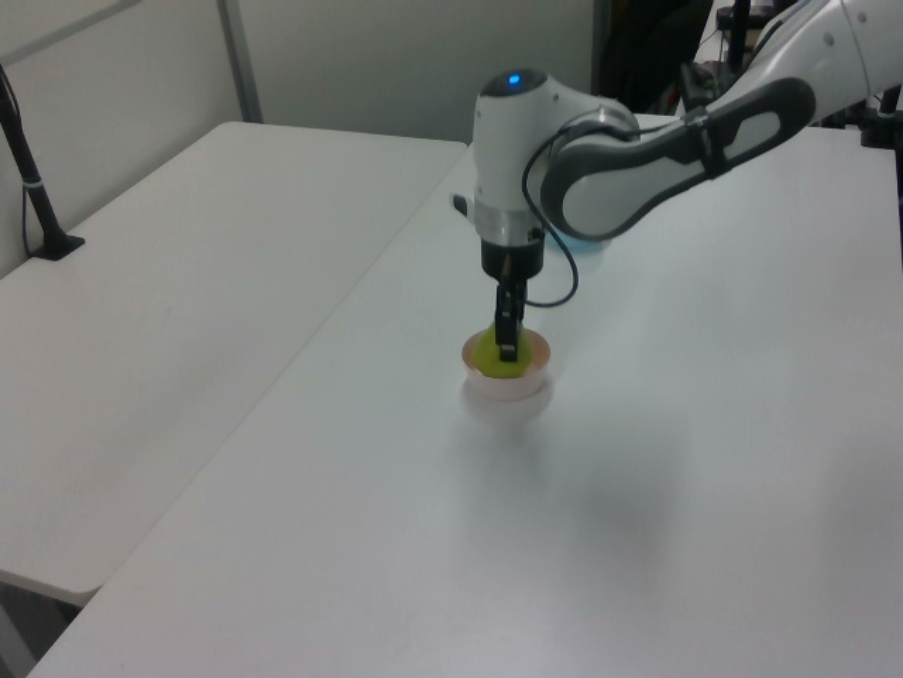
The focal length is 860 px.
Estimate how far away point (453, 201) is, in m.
1.013
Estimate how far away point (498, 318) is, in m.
0.992
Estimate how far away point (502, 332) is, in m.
1.010
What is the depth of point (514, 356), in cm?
107.1
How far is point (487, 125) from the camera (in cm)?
87.8
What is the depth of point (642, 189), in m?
0.808
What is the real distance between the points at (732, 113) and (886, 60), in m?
0.142
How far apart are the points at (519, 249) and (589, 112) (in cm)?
17.3
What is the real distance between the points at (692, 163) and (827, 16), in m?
0.172
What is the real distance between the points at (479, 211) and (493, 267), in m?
0.073
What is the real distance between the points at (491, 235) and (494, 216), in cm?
2.5
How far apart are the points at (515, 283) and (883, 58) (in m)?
0.428
